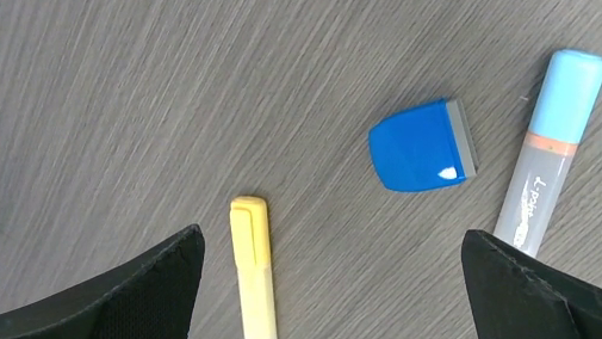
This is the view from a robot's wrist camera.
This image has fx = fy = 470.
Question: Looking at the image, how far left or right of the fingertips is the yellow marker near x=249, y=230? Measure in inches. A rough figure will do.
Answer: left by 2in

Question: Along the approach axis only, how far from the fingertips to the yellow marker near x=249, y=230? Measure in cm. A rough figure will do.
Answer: 8cm

